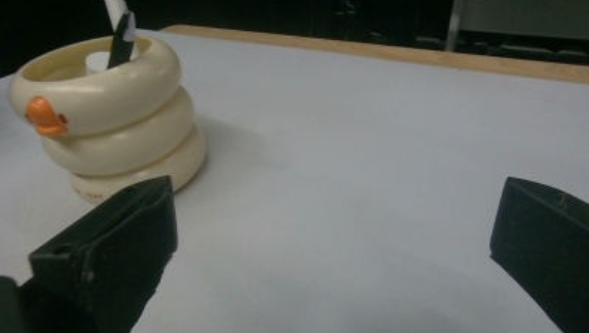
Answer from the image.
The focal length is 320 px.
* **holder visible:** yes
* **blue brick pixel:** not in the image
